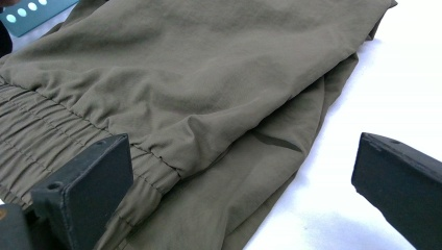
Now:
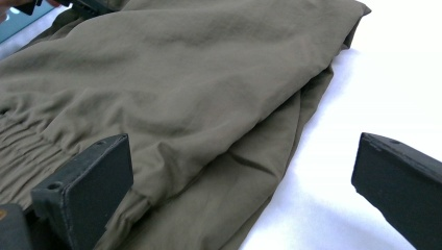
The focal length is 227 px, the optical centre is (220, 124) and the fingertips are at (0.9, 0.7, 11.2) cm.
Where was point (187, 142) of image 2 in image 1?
[216, 117]
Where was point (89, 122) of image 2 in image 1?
[116, 98]
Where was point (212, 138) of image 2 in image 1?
[242, 113]
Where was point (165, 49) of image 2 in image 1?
[189, 31]
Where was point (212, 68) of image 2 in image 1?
[238, 51]
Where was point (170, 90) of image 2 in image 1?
[197, 71]
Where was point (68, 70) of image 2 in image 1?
[92, 51]
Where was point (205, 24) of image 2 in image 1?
[233, 11]
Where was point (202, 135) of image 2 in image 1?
[232, 111]
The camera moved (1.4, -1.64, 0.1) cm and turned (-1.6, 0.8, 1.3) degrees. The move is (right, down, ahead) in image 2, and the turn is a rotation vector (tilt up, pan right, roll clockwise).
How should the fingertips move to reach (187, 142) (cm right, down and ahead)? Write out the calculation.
Same point in image 1: (216, 117)
Lens distortion: small
Corrected for the turn = (216, 117) rotated by (1.6, -0.8, -1.3) degrees = (213, 111)
Shift in y = 111 − 142 = -31 px
Pixels from centre = 111 − 124 = -13 px
Depth = (focal length × move down − pixels from centre × move ahead) ÷ shift = (227 × (-1.64) − (-13) × 0.1) ÷ (-31) = (-372.28 − (-1.3)) ÷ (-31) = -370.98 ÷ (-31) = 12.0 cm
Right of the camera = (x − centre x) × depth ÷ focal length = (187 − 220) × 12.0 ÷ 227 = -1.7 cm
Down from the camera = (y − centre y) × depth ÷ focal length = (142 − 124) × 12.0 ÷ 227 = 1.0 cm
Offset = (right, down, depth) − fingertips = (-1.7, 1.0, 12.0) − (0.9, 0.7, 11.2) = (-2.6, 0.3, 0.8) cm
Between the fingers? maybe
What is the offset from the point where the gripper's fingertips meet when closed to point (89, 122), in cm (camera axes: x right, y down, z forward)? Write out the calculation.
Same point in image 1: (116, 98)
Lens distortion: small
Corrected for the turn = (116, 98) rotated by (1.6, -0.8, -1.3) degrees = (111, 94)
Shift in y = 94 − 122 = -28 px
Pixels from centre = 94 − 124 = -30 px
Depth = (focal length × move down − pixels from centre × move ahead) ÷ shift = (227 × (-1.64) − (-30) × 0.1) ÷ (-28) = (-372.28 − (-3)) ÷ (-28) = -369.28 ÷ (-28) = 13.2 cm
Right of the camera = (x − centre x) × depth ÷ focal length = (89 − 220) × 13.2 ÷ 227 = -7.6 cm
Down from the camera = (y − centre y) × depth ÷ focal length = (122 − 124) × 13.2 ÷ 227 = -0.1 cm
Offset = (right, down, depth) − fingertips = (-7.6, -0.1, 13.2) − (0.9, 0.7, 11.2) = (-8.5, -0.8, 2.0) cm
Between the fingers? no
